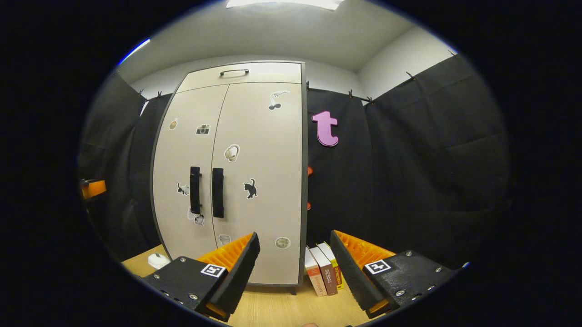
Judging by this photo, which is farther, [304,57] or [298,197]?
[304,57]

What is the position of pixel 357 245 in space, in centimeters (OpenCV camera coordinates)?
(6.0, 8.2, 10.6)

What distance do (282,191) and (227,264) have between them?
0.312 meters

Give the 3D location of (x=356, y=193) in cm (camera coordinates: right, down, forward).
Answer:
(45.5, 21.1, 94.7)

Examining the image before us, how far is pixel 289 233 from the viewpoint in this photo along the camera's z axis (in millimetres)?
380

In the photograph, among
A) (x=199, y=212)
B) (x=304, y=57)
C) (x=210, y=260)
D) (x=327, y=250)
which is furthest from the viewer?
(x=304, y=57)

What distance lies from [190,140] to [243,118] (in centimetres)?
19.6

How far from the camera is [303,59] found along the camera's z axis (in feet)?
5.583

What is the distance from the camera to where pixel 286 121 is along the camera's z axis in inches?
16.37

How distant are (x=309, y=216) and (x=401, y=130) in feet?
2.975

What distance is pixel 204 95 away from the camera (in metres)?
0.408

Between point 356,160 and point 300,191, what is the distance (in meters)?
0.752

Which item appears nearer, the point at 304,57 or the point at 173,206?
the point at 173,206

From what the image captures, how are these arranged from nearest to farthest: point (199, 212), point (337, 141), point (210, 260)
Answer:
1. point (210, 260)
2. point (199, 212)
3. point (337, 141)

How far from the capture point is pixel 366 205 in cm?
94.3

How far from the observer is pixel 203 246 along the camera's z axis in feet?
1.229

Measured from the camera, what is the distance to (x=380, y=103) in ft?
3.084

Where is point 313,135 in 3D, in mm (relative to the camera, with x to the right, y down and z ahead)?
(144, -249, 968)

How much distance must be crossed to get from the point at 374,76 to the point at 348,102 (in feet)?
3.662

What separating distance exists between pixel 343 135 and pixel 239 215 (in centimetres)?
92.9

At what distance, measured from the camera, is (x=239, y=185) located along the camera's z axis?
38.3cm

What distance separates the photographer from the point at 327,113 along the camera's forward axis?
100.4 centimetres

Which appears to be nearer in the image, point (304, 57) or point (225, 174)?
point (225, 174)
